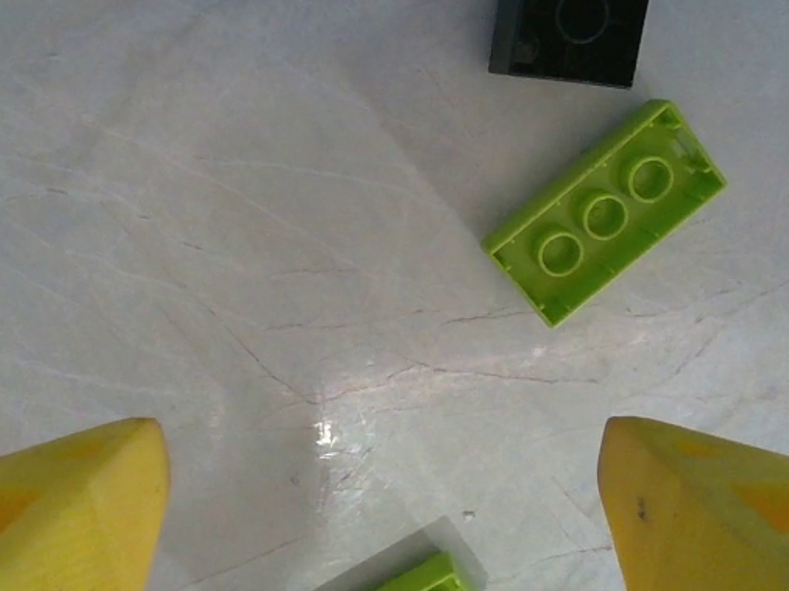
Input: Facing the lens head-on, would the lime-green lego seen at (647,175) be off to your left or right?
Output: left
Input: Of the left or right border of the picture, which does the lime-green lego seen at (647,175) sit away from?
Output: left
